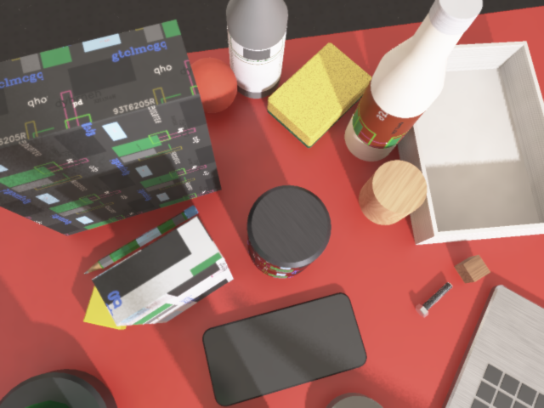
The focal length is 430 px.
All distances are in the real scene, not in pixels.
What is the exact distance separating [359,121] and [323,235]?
148 mm

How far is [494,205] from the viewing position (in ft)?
1.62

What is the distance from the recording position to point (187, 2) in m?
1.30

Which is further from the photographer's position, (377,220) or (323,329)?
(377,220)

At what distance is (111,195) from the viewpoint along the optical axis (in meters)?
0.39

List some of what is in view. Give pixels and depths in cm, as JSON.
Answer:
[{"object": "block", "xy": [472, 269], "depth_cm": 45.6}, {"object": "bottle", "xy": [408, 81], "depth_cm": 35.4}, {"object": "pencil", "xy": [144, 239], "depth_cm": 45.9}, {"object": "bolt", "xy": [433, 300], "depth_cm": 45.7}]

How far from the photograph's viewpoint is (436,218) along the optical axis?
19.20 inches

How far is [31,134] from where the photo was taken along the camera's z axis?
0.27 metres

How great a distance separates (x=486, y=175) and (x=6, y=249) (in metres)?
0.55

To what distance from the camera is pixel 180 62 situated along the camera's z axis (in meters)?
0.28

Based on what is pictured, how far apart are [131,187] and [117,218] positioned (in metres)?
0.09

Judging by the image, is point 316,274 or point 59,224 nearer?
point 59,224

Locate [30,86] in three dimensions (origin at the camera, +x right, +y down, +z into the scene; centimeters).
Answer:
(-15.5, -7.6, 27.4)

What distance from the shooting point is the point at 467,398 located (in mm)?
432

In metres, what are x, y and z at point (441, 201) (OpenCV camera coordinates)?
(0.196, -0.002, 0.493)

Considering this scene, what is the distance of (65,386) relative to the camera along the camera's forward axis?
396 mm

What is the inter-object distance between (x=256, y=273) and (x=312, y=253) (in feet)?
0.39

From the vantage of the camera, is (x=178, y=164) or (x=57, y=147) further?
(x=178, y=164)
